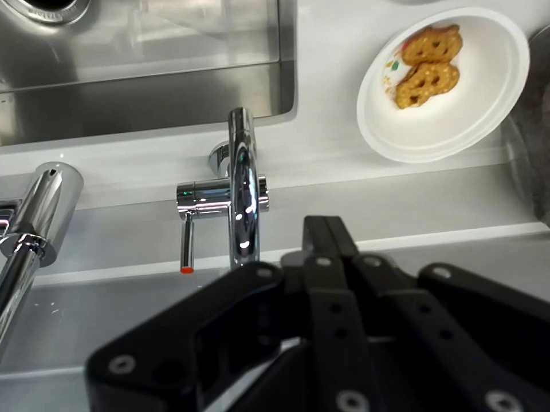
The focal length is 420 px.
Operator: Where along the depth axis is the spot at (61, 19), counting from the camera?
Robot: Approximately 0.533m.
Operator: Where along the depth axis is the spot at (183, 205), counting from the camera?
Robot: Approximately 0.418m.
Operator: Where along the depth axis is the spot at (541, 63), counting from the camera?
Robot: Approximately 0.433m.
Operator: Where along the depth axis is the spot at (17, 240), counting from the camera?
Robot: Approximately 0.391m.
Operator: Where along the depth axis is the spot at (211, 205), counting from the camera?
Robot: Approximately 0.421m.
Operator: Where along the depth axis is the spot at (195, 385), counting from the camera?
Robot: Approximately 0.087m.
